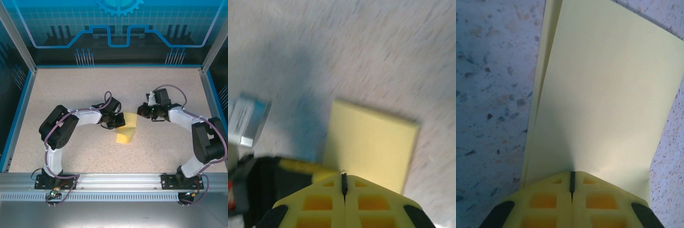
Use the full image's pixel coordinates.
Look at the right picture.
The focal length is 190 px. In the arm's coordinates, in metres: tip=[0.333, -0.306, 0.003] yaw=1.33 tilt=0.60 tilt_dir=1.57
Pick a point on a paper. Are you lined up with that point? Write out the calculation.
Paper: pixel (607, 95)
Spot straight below the gripper: (570, 180)
Error right in the image ~ 0.022 m
Error up in the image ~ 0.040 m
Image right, in the arm's axes = (cos(yaw), sin(yaw)) = (cos(1.33), sin(1.33)) = (0.238, 0.971)
Image up, in the arm's axes = (-sin(yaw), cos(yaw)) = (-0.971, 0.238)
Move = error right * image right + error up * image up = 0.022 * (0.238, 0.971) + 0.040 * (-0.971, 0.238) = (-0.034, 0.031) m
Target = tip + move = (0.333, -0.306) + (-0.034, 0.031) = (0.299, -0.275) m
Distance to move = sqrt((-0.034)**2 + 0.031**2) = 0.046 m
Lined up (within 0.02 m)? 0.046 >= 0.02, so no
